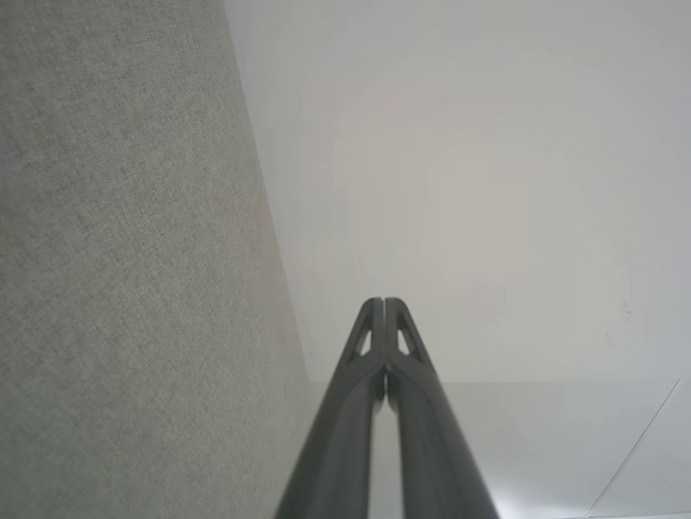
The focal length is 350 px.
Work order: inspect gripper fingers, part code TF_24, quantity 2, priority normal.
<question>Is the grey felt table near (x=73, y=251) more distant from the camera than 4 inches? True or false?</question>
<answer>true</answer>
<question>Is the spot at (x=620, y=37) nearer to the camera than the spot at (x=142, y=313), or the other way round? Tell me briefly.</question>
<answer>The spot at (x=142, y=313), I think.</answer>
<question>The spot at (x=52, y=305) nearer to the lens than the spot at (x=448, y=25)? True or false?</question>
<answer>true</answer>
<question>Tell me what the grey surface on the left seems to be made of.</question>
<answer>It seems to be covered in a woven or felt-like fabric.</answer>
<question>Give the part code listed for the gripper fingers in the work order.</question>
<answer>The part code listed is TF_24.</answer>
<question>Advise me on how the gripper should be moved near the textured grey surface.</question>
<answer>Approach it slowly and gently so the fingertips don't snag or scrape it.</answer>
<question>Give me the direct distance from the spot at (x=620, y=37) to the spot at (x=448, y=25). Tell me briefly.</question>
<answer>Roughly 7.5 inches.</answer>
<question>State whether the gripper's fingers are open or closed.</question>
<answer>The fingers are closed, with their tips together.</answer>
